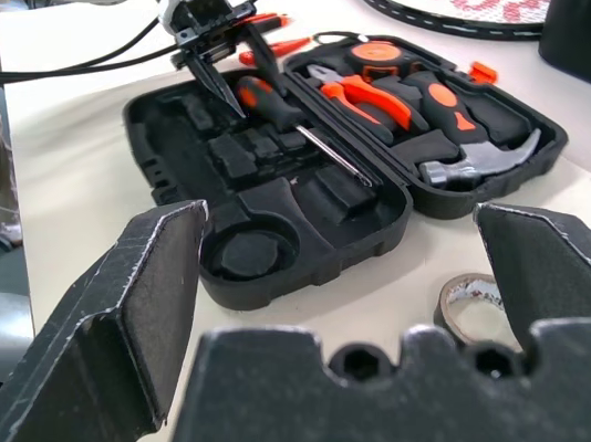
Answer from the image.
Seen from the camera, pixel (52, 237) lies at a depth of 30.0 cm.
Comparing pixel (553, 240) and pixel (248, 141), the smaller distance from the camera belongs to pixel (553, 240).
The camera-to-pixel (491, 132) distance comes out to 33.1 cm.
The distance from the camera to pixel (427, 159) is 31.2 cm.
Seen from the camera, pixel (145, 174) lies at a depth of 30.6 cm.
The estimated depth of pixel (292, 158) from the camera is 32.7 cm.
